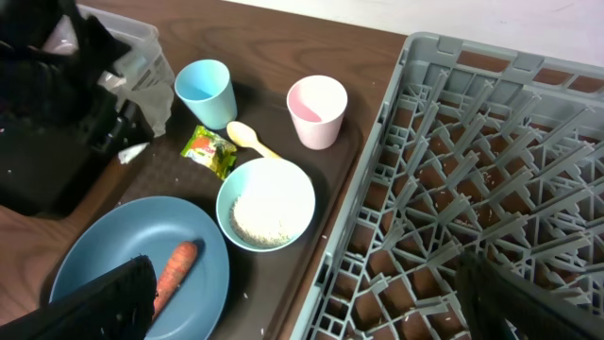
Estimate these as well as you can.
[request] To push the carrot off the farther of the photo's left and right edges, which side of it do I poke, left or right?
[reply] Left.
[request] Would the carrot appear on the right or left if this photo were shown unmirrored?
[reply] Left.
